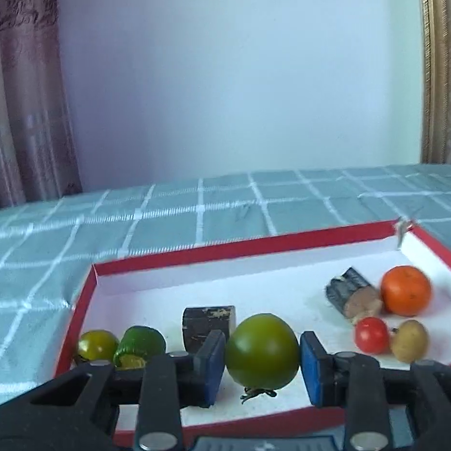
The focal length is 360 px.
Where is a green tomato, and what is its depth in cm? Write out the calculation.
Location: (262, 349)
Edge pixels: (262, 313), (262, 389)
Size in pixels = 389 - 313 = 76 px
Real size ≈ 3.2 cm
Depth = focal length * real size / size in pixels = 360 * 3.2 / 76 = 15.2 cm
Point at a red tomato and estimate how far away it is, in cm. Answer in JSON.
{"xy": [372, 334], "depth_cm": 23.8}
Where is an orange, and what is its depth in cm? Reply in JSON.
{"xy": [407, 290], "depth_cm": 26.6}
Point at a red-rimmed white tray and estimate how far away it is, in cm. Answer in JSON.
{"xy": [280, 275], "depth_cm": 33.9}
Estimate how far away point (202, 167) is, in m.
1.20
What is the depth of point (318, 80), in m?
1.03
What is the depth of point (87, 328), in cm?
25.8
